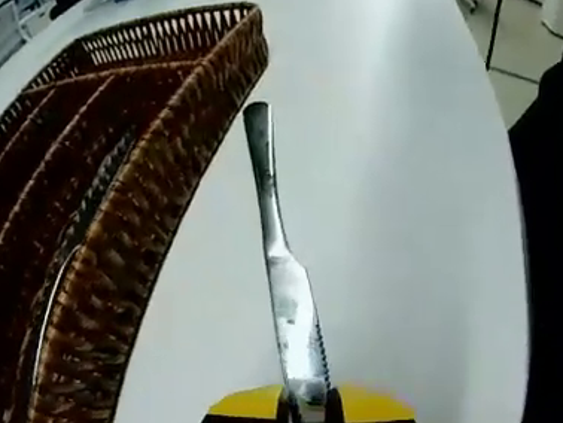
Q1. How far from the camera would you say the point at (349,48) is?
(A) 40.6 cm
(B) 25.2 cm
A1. B

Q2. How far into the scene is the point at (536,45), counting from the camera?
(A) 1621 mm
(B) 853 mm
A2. A

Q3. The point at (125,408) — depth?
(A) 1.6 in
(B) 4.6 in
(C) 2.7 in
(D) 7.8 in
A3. B

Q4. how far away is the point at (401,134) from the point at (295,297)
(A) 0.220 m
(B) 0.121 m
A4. B

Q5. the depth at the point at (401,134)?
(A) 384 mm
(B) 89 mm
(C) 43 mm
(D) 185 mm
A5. D

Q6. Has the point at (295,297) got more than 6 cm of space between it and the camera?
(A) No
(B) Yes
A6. B

